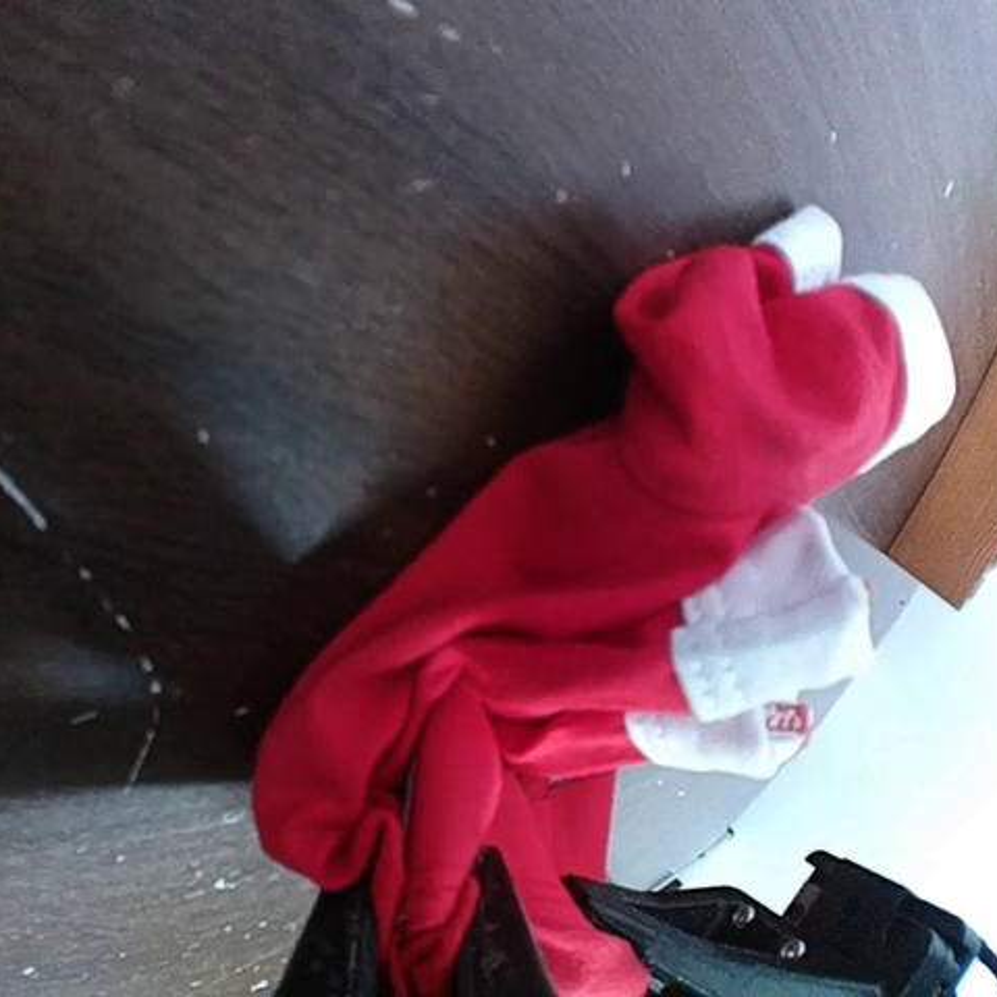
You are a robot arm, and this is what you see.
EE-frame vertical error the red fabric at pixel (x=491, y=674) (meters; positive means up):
0.034
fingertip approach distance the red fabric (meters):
0.006
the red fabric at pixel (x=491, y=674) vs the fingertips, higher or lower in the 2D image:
higher
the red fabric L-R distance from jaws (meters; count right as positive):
0.009
